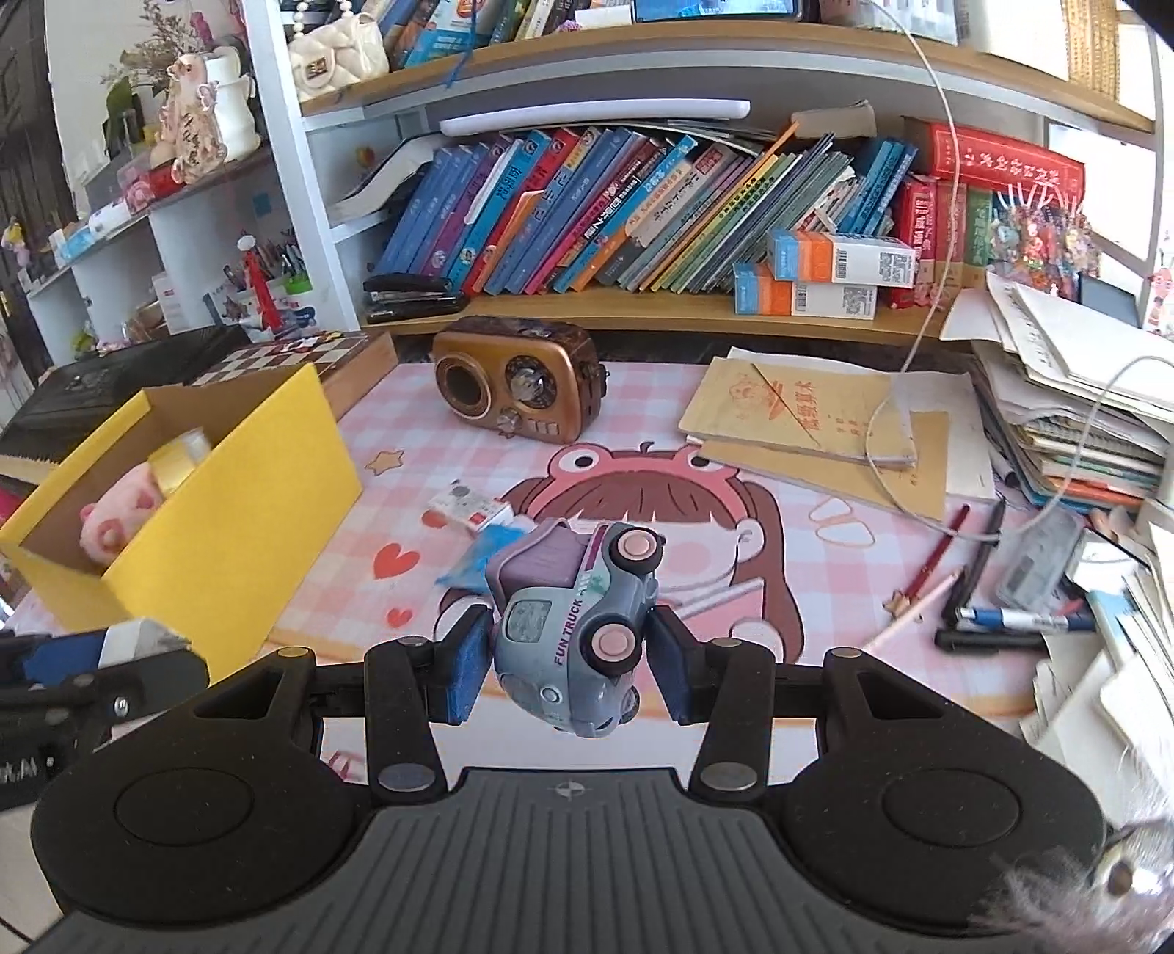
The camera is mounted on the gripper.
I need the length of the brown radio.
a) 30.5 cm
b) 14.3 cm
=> b
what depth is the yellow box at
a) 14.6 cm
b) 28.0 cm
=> b
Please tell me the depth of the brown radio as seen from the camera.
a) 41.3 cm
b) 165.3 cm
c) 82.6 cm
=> a
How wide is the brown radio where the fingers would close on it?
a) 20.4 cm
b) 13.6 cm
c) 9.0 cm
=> c
